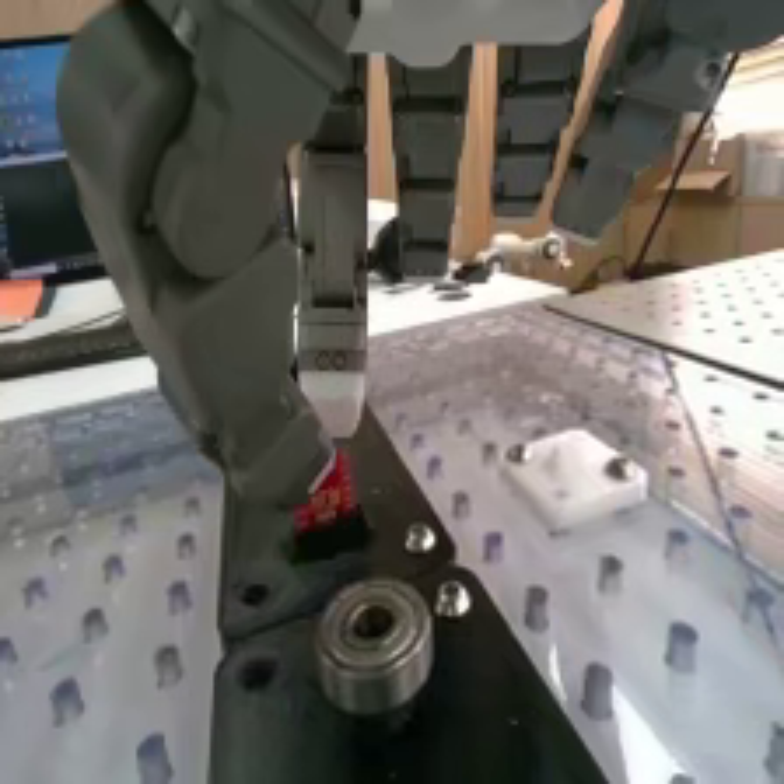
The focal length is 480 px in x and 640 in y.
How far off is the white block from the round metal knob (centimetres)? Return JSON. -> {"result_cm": 10.2}
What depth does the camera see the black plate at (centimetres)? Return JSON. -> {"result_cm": 9.8}
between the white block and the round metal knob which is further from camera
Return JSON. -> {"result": "white block"}
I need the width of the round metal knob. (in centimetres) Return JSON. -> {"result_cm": 2.3}
